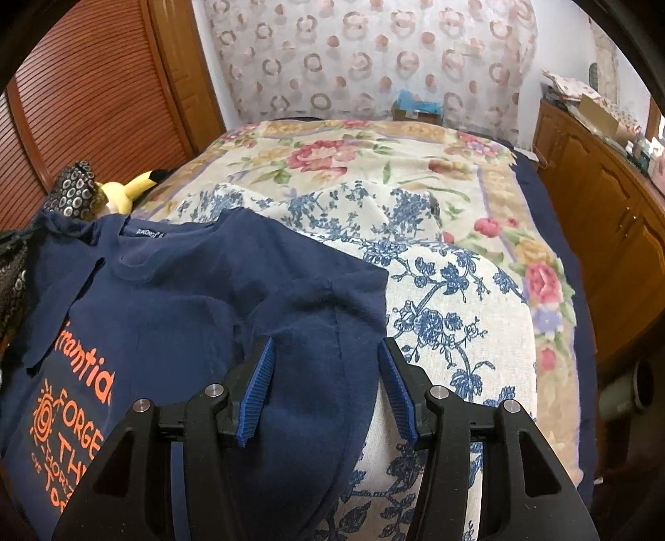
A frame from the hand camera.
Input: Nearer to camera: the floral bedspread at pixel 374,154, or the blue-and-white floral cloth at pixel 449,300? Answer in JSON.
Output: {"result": "blue-and-white floral cloth"}
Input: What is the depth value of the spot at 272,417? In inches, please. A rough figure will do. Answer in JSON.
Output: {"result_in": 4}
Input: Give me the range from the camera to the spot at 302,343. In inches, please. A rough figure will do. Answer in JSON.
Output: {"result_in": 5}
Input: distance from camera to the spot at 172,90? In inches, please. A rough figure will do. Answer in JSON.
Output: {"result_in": 32}
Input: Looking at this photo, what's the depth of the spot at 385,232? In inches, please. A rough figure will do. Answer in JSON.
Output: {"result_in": 15}
